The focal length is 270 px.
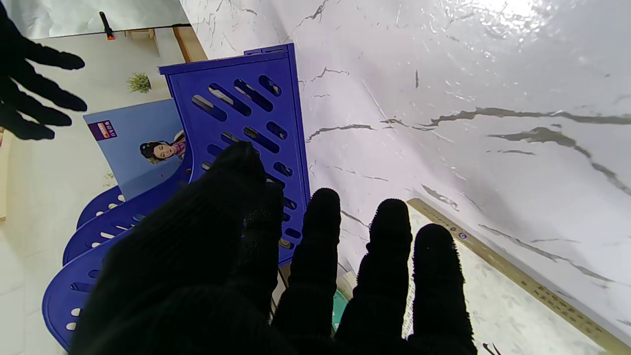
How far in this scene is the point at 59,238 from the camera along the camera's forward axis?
1.843 ft

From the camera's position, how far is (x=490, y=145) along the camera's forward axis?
5.02 inches

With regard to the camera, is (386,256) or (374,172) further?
(374,172)

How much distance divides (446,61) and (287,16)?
0.185 meters

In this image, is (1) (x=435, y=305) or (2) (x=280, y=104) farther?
(2) (x=280, y=104)

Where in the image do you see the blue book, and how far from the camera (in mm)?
[143,143], 355 mm

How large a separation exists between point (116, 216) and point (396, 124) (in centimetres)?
33.8

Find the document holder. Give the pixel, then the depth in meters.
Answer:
[246, 124], 0.279 meters

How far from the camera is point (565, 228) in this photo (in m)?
0.110

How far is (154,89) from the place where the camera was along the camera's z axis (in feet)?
2.880

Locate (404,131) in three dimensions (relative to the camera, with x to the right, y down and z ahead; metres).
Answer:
(0.064, -0.035, 0.173)

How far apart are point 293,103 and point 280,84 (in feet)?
0.080

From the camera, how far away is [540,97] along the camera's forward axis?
0.105m

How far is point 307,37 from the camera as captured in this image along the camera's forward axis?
240mm

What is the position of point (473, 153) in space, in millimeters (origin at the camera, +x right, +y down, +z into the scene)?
(86, -17, 136)

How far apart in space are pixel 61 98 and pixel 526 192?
44.5 centimetres

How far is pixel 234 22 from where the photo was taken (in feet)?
1.336

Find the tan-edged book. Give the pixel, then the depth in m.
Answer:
(517, 291), 0.129 m

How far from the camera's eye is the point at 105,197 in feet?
1.260
